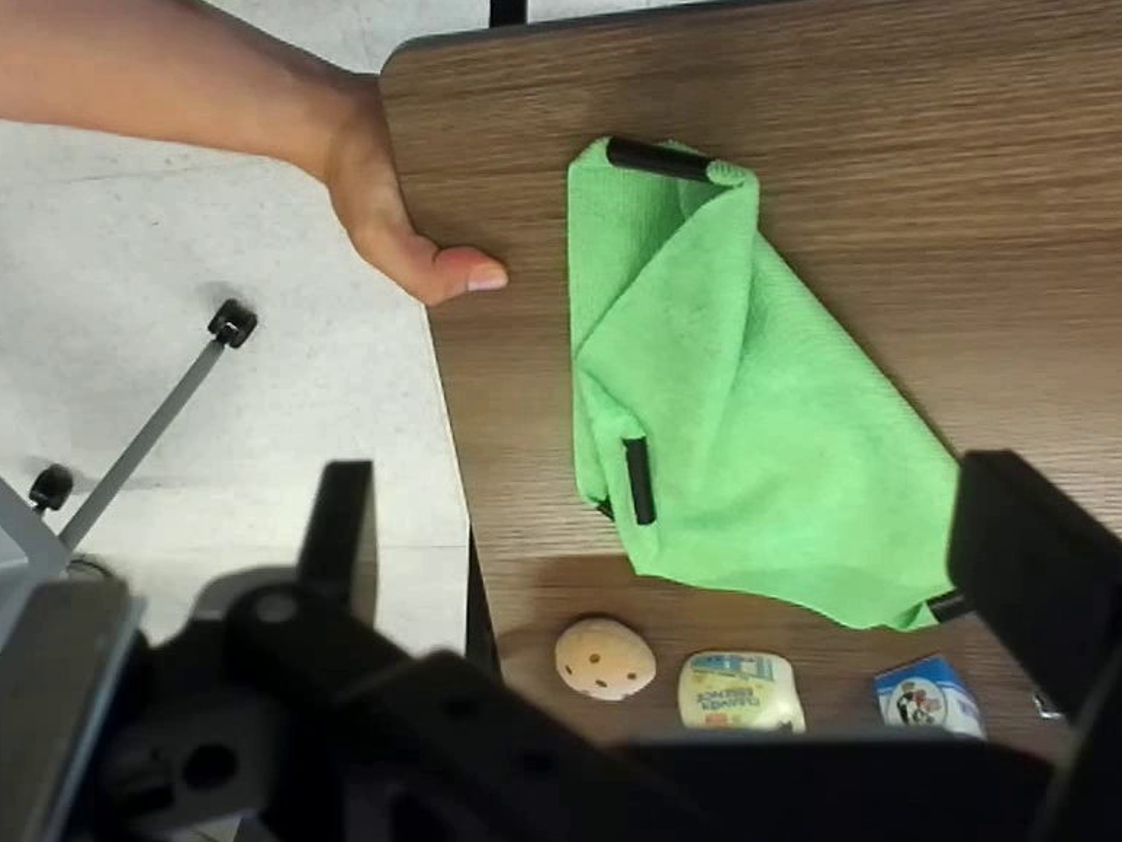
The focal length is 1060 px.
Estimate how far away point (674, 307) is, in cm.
48.1
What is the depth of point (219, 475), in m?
1.68
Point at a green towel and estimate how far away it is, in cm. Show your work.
Location: (743, 415)
Opposite edges: (574, 383), (890, 383)
Apparent size = 890 - 574 = 316 px
True size: about 14.7 cm
Distance from the camera = focal length * true size / apparent size = 1060 * 14.7 / 316 = 49.3 cm
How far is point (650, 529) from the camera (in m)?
0.56
